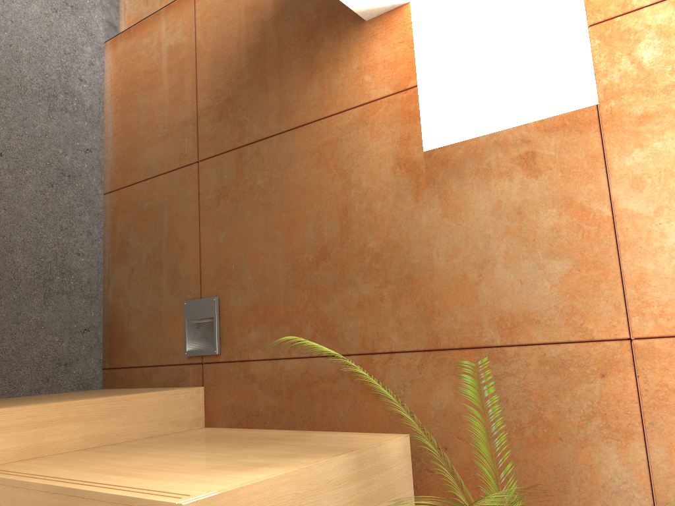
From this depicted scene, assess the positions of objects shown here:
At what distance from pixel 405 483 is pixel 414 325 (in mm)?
537

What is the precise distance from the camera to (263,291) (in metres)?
2.52

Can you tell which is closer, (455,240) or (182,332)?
(455,240)

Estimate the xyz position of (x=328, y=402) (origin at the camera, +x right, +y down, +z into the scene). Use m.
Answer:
(-0.03, 0.58, 2.26)

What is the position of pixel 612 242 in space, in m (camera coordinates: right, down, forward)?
(0.81, -0.03, 1.73)

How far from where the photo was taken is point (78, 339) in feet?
10.0

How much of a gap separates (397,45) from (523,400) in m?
1.38

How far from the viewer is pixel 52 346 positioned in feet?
9.65

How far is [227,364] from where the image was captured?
8.54ft

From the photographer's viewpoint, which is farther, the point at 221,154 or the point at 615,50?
the point at 221,154

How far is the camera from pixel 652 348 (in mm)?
1639

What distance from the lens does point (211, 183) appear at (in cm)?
279

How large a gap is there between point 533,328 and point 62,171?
254 cm

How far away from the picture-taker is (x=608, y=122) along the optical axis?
1768 millimetres

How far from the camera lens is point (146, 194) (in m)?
3.07

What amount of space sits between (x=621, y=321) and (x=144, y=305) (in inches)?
87.9

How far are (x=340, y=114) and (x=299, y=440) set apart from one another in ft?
4.17

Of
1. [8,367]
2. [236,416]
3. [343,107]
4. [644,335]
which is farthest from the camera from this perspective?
[8,367]

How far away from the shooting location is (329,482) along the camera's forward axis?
1.65m

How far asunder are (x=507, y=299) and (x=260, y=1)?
1803mm

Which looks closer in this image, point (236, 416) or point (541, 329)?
point (541, 329)

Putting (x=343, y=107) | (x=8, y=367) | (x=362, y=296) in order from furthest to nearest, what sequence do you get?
(x=8, y=367), (x=343, y=107), (x=362, y=296)

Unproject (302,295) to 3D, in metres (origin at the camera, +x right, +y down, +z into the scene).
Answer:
(-0.14, 0.17, 2.39)
